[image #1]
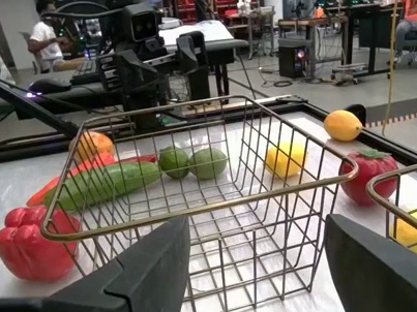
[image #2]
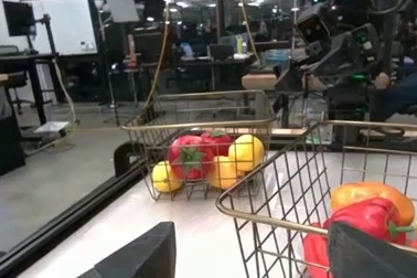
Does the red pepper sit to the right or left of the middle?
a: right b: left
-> a
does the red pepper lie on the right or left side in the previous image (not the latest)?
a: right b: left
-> b
